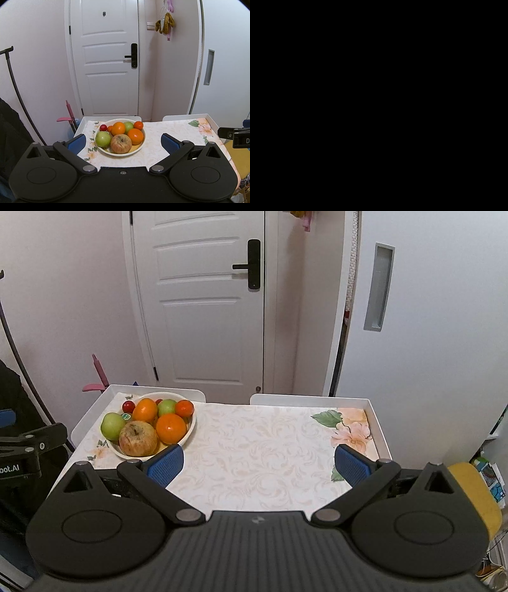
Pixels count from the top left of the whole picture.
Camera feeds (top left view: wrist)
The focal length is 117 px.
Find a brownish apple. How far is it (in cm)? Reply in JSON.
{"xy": [121, 143], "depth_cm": 35.2}
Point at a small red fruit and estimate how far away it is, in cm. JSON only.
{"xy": [103, 127], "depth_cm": 44.9}
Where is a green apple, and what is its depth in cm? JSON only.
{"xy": [102, 138], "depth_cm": 36.7}
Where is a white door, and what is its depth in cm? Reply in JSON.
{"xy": [106, 62], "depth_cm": 121.1}
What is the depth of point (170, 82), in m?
0.849
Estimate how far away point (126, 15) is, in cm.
93.4
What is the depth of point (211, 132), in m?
0.438
